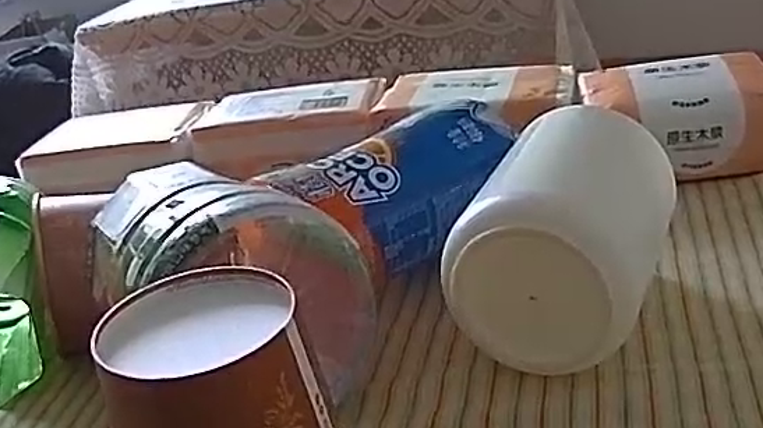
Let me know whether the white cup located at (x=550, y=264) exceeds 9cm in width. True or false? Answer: false
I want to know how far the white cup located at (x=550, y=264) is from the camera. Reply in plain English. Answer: Somewhere near 28.6cm.
